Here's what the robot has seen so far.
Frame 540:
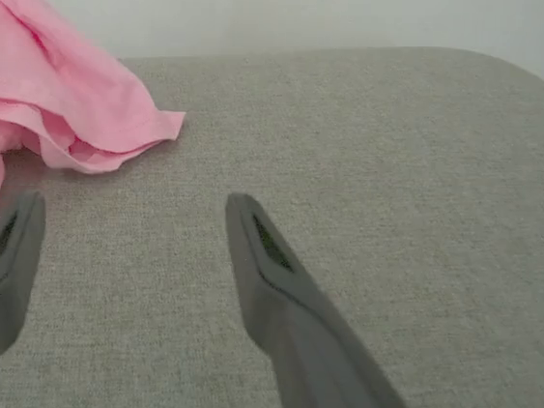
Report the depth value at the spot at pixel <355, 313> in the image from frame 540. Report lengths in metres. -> Around 0.210m
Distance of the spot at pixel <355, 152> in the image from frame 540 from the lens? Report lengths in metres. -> Around 0.294m
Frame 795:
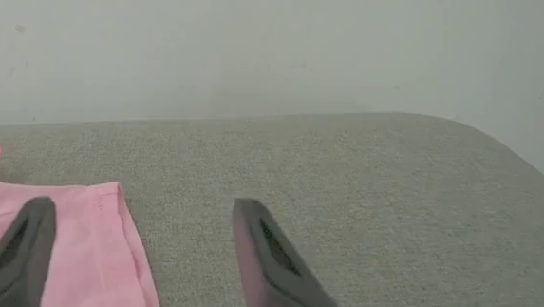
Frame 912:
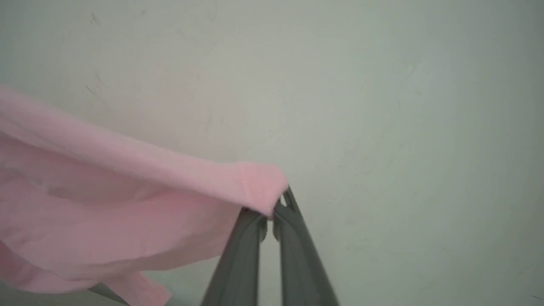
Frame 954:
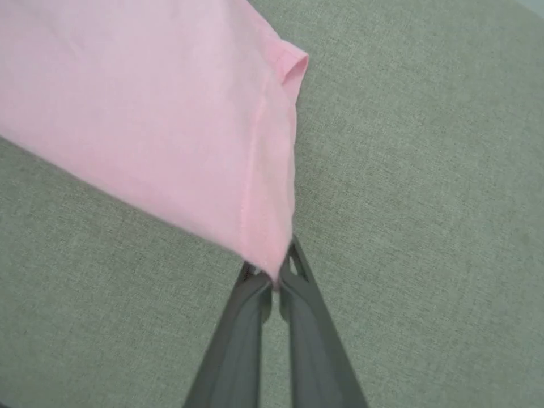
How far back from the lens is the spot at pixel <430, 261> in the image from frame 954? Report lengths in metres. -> Around 0.182m
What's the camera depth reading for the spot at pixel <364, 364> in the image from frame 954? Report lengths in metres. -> Around 0.170m
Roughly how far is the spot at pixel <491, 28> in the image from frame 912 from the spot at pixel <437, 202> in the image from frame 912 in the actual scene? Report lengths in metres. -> Around 0.236m
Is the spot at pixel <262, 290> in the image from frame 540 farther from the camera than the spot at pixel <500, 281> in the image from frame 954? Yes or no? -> No
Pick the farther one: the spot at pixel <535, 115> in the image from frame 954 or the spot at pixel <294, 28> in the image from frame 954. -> The spot at pixel <535, 115> in the image from frame 954
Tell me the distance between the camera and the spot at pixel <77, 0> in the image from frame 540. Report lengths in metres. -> Around 0.448m
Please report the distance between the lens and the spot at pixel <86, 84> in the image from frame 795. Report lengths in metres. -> Around 0.508m
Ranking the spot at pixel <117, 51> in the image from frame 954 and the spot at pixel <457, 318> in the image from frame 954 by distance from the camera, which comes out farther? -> The spot at pixel <457, 318> in the image from frame 954
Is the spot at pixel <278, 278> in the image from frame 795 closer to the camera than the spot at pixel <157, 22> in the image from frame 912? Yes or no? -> Yes
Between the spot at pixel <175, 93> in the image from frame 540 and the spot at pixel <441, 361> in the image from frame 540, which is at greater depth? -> The spot at pixel <175, 93> in the image from frame 540
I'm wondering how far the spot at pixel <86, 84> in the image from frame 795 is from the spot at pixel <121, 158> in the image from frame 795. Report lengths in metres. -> Around 0.218m
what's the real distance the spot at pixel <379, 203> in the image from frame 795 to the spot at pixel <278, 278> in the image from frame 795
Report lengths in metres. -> Around 0.258m
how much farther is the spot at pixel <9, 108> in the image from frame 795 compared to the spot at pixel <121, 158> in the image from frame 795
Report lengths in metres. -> Around 0.165m
